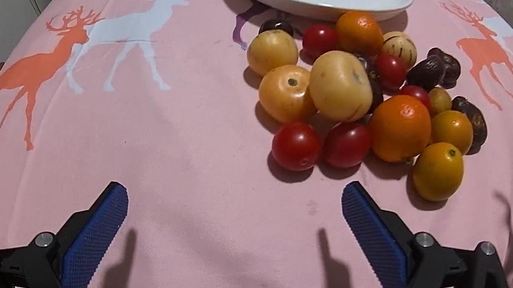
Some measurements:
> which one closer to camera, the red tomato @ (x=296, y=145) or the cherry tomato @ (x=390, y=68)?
the red tomato
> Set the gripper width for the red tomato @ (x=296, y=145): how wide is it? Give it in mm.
29 millimetres
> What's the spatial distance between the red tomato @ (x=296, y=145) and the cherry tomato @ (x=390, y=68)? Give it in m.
0.116 metres
